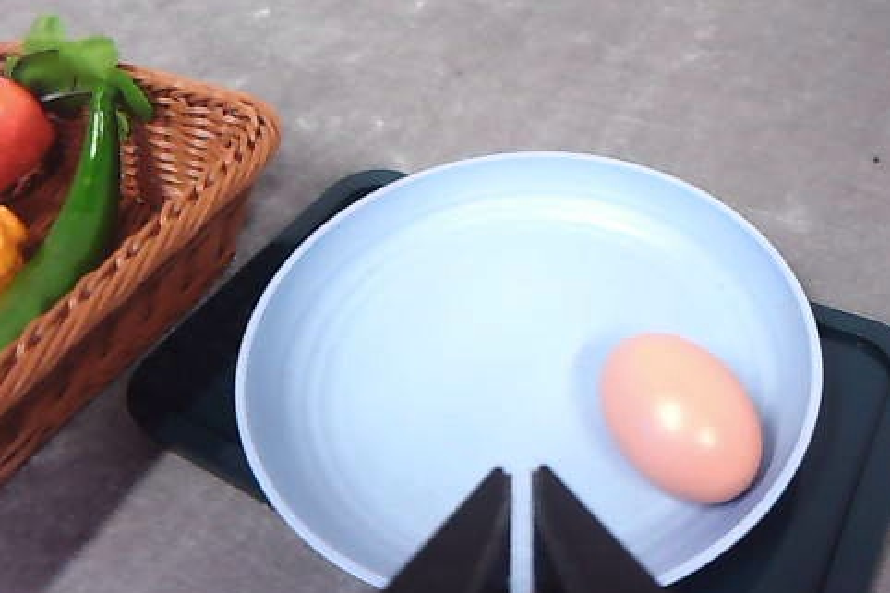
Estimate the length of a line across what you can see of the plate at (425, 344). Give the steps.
True size ~ 19.0 cm
Opposite edges: (244, 444), (811, 315)
Size in the image = sqrt((811 - 244)**2 + (444 - 315)**2) = 581 px
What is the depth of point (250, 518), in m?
0.281
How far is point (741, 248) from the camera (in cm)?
31.1
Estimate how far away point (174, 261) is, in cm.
31.8
